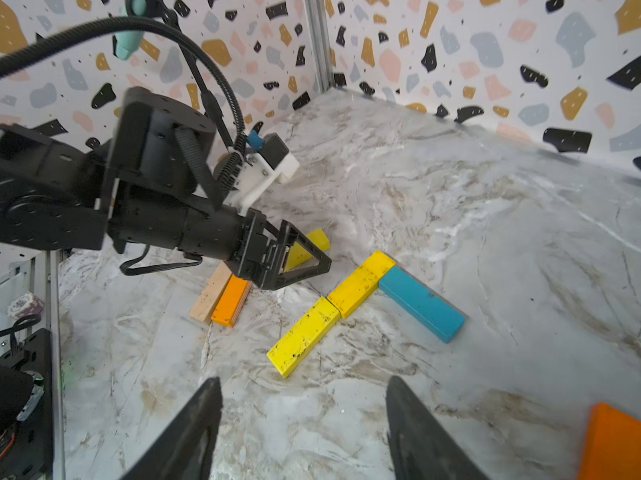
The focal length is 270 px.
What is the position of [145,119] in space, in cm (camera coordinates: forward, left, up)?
(18.6, 12.7, 8.2)

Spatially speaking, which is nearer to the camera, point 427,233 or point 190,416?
point 190,416

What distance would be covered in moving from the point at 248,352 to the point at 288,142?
0.416m

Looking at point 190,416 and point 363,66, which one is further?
point 363,66

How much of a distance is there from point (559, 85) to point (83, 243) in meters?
0.584

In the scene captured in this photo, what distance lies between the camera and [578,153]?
0.419 m

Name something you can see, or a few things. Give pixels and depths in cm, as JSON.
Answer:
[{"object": "blue block", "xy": [422, 307], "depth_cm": 29.7}]

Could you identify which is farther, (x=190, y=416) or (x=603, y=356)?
(x=603, y=356)

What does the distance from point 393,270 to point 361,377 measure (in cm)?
11.8

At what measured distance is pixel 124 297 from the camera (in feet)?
1.312

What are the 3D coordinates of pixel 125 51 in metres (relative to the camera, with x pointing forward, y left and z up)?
(0.415, 0.315, 0.285)

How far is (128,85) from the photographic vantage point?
481mm

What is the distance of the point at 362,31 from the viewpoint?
573mm

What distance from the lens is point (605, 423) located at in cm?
22.0

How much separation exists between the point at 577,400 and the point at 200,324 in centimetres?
39.2

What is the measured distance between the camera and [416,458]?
76 millimetres

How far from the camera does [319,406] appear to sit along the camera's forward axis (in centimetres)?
26.9

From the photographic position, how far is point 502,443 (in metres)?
0.233
